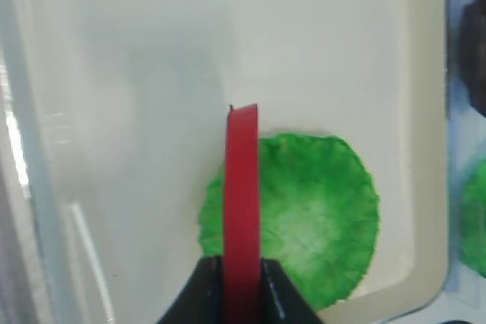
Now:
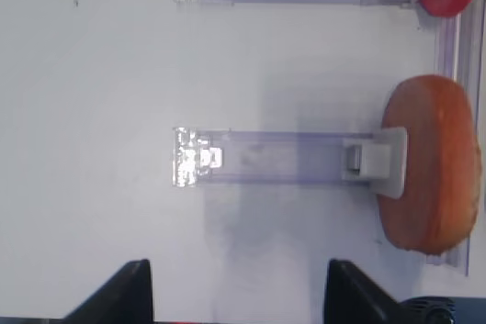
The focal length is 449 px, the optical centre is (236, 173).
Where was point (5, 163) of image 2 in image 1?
out of view
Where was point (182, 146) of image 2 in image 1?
out of view
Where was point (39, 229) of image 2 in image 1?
out of view
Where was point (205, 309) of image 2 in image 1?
out of view
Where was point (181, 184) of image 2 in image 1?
out of view
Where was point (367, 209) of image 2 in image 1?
out of view
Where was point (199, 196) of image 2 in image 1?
out of view
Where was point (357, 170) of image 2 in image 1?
out of view
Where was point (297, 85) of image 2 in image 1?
out of view
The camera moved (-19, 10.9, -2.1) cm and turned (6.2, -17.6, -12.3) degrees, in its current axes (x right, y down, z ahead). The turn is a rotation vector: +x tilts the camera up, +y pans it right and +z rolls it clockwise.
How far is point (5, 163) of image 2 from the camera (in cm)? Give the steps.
Same point in image 1: out of view, so can't triangulate
Estimated depth ~ 29.2 cm
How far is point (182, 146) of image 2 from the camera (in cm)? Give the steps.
Same point in image 1: out of view, so can't triangulate
Estimated depth ~ 29.1 cm
